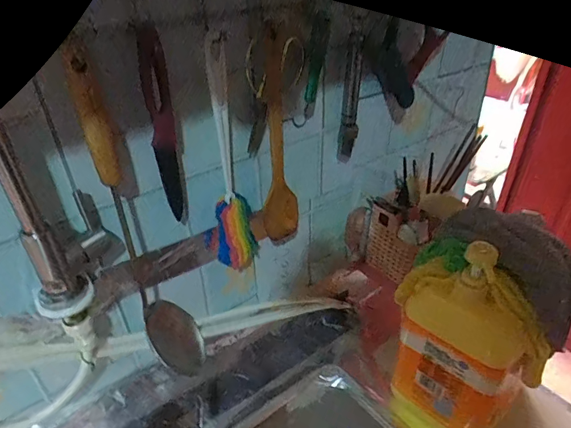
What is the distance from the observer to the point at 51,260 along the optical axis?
0.36 m

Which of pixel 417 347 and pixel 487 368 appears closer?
pixel 487 368

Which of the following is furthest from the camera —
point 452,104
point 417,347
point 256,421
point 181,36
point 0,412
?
point 452,104

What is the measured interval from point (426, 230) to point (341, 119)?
0.23m

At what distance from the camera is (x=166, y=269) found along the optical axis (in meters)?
0.49

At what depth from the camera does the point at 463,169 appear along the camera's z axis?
716 millimetres

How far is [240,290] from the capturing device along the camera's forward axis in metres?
0.58

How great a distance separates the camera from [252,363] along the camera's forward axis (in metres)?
0.64

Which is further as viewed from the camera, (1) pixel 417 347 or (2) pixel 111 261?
(1) pixel 417 347

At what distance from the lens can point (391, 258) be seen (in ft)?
2.32

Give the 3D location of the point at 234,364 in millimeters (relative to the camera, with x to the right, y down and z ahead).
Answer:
(-77, 228, 624)

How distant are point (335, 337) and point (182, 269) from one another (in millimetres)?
346

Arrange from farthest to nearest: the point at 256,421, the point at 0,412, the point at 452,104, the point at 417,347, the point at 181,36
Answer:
the point at 452,104 > the point at 256,421 > the point at 417,347 > the point at 0,412 > the point at 181,36

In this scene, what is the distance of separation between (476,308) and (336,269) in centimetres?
29.4

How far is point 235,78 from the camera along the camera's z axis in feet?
1.36

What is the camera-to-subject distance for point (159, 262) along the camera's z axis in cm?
47.9

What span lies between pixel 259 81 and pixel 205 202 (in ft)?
0.47

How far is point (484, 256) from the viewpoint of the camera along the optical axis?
430 millimetres

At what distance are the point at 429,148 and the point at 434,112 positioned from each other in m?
0.07

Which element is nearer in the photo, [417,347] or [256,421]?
[417,347]

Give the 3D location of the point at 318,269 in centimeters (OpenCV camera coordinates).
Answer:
(5.3, 9.1, 67.3)

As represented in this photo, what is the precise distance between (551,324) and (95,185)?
0.48 meters

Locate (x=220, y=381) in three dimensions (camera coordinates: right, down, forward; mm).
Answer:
(-95, 246, 606)
